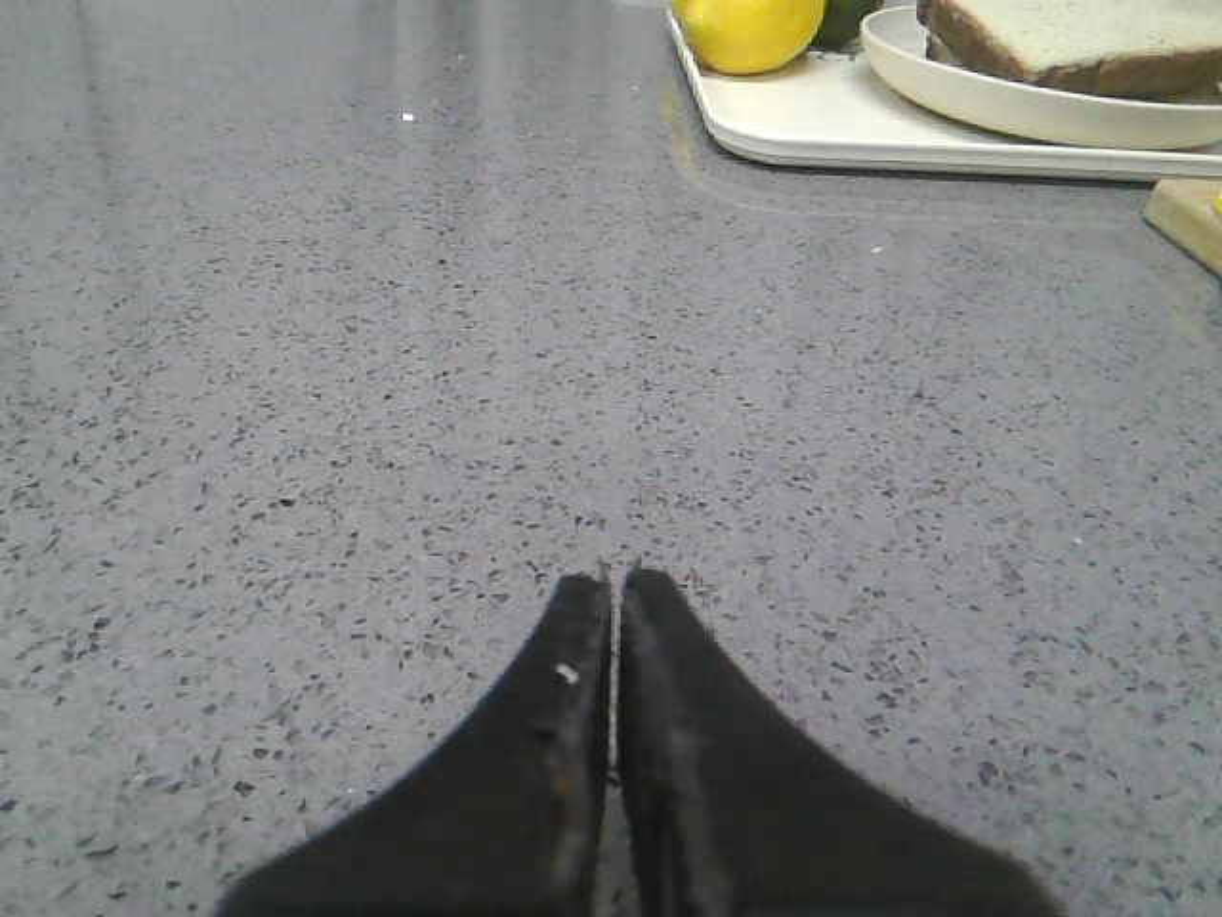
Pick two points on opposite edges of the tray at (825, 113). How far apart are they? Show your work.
True size ≈ 20.6 cm
Opposite edges: (690, 82), (1162, 177)
Apparent size = √((1162 - 690)² + (177 - 82)²) = 481 px
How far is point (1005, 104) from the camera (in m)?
0.406
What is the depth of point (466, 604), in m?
0.179
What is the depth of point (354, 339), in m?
0.258
